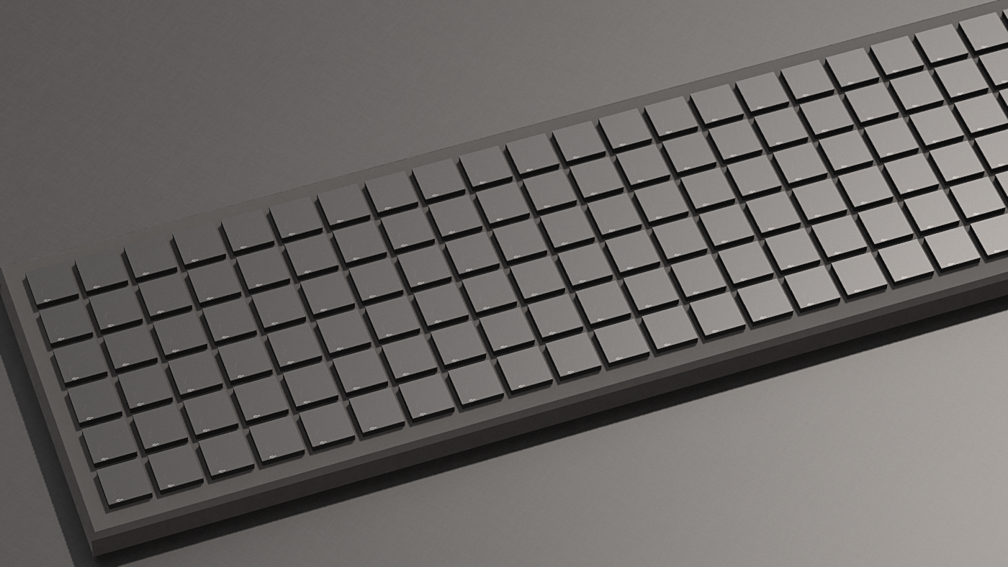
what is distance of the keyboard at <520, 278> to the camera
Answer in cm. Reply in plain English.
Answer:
It's about 139 cm away.
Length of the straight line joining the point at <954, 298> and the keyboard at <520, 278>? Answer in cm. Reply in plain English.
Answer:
Looks like 16 cm.
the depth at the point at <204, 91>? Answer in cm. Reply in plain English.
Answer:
Depth: 147 cm.
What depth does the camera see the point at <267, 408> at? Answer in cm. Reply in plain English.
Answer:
Depth: 135 cm.
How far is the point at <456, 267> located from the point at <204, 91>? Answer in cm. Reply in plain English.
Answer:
Around 14 cm.
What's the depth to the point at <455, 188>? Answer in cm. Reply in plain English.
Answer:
About 142 cm.
